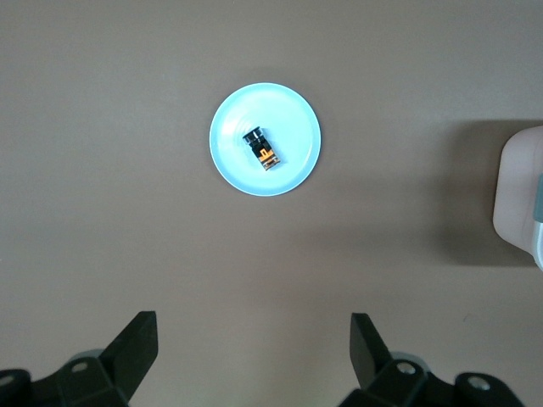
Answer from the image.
How far does the light blue plate seen at 272,106 sit from the gripper fingertips? Answer in meters. Answer: 0.444
